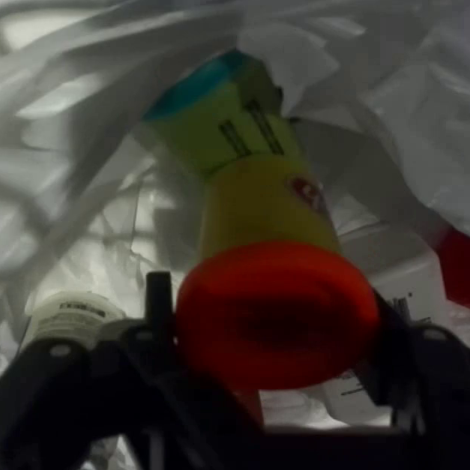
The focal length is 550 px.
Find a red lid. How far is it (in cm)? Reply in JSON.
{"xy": [276, 310], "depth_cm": 13.5}
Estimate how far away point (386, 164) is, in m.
0.210
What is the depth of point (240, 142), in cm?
16.9
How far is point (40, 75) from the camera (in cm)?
14.6
